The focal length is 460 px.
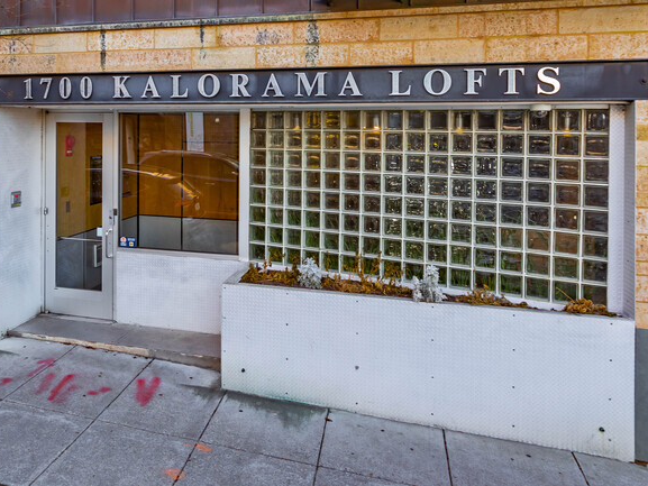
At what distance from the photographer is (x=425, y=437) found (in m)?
4.08

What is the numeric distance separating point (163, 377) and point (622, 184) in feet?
15.8

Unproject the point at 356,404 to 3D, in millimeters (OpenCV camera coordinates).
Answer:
(310, 1550, 4376)

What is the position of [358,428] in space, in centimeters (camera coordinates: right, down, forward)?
(31, 169, 416)

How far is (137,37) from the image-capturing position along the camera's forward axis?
16.2 ft

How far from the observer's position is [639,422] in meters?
3.96

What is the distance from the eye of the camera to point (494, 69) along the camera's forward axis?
4112mm

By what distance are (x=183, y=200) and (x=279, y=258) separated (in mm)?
1501

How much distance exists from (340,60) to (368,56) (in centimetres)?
28

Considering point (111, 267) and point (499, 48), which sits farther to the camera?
point (111, 267)

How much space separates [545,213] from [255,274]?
2981 mm

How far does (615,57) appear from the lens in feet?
12.8

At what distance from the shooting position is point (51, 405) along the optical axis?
4.23 m

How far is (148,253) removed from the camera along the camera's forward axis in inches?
226

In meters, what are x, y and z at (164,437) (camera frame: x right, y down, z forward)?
(-1.37, 1.67, 3.88)

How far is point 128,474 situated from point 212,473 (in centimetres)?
63

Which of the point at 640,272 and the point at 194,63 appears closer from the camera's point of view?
the point at 640,272

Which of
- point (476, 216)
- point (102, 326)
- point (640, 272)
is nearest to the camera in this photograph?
point (640, 272)

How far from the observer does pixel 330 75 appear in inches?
176

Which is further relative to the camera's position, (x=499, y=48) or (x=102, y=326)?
(x=102, y=326)

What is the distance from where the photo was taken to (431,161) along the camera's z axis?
4762 millimetres

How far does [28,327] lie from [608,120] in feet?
22.5

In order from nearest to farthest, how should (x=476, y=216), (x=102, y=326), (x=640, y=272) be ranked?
(x=640, y=272) → (x=476, y=216) → (x=102, y=326)
